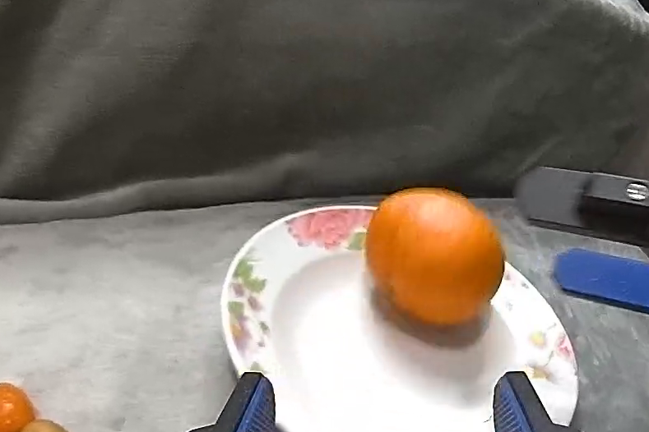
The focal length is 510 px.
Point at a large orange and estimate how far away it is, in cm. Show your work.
Location: (434, 253)
Edges: (378, 207), (488, 301)
Span in the image = sqrt((488 - 378)^2 + (301 - 207)^2) = 145 px
Physical span: about 7.1 cm
Distance from the camera = focal length * physical span / span in the image = 510 * 7.1 / 145 = 25.0 cm
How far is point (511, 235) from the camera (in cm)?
38.2
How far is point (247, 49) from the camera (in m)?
0.254
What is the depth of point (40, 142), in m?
0.235
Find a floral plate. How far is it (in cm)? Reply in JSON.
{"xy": [388, 397], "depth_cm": 23.2}
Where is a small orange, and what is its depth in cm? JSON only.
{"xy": [5, 405], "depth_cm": 14.9}
